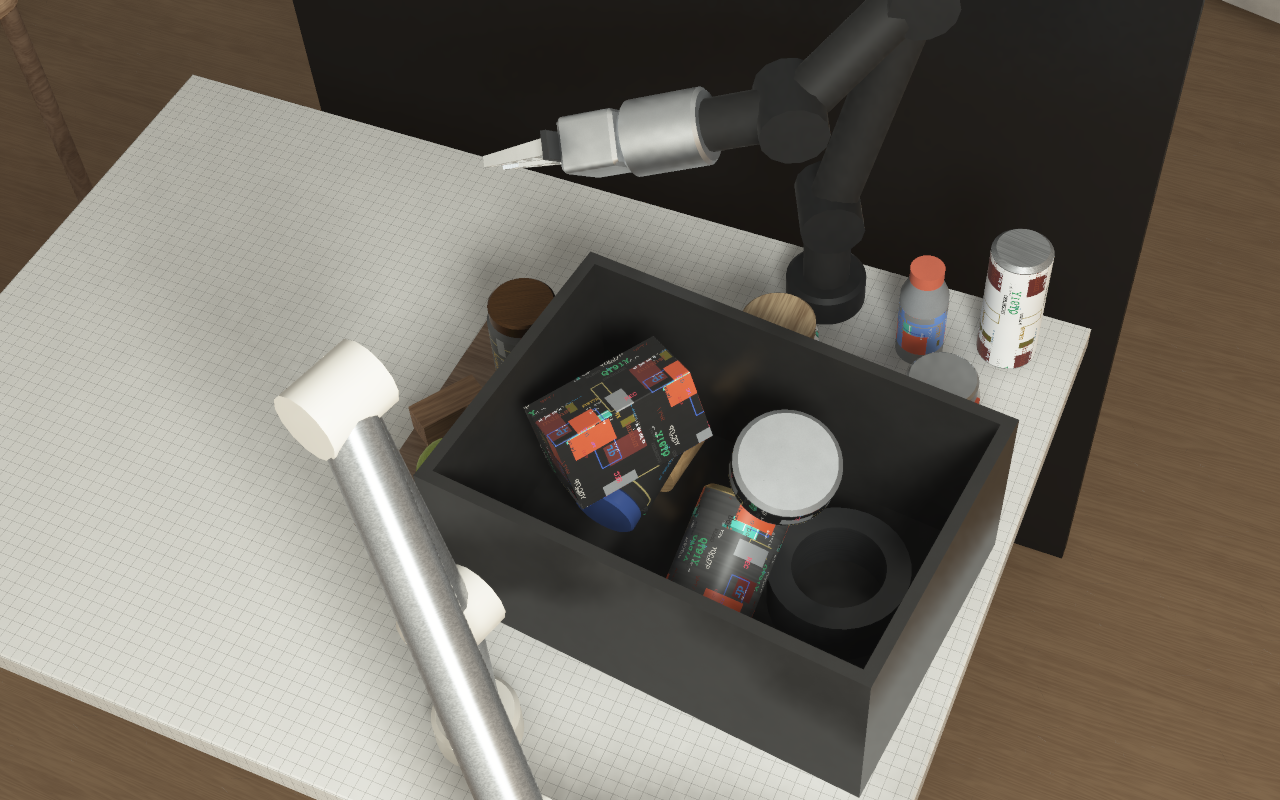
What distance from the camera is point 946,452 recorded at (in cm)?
136.8

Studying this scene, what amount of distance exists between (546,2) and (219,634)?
792mm

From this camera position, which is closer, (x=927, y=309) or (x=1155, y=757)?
(x=927, y=309)

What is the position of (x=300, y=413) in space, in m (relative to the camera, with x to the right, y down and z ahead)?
(-0.209, 0.008, 1.064)

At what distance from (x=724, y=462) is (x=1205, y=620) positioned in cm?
92.6

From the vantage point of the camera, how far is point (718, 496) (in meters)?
1.344

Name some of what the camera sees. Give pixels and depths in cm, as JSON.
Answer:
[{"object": "block", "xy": [442, 409], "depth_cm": 152.6}]

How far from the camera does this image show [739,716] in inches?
51.76

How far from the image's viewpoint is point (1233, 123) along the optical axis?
2.690 m

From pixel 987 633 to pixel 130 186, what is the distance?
1.147m

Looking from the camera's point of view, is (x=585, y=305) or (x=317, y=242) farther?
(x=317, y=242)

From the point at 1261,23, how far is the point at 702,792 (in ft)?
6.611

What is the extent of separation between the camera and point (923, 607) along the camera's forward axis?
124.3cm

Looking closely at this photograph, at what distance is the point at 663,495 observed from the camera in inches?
58.57

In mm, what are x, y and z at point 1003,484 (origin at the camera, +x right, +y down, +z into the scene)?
(286, 66, 1361)

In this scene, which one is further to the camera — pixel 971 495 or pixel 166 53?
pixel 166 53

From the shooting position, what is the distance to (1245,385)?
7.785 feet

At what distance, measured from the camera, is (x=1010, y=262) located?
145.9cm
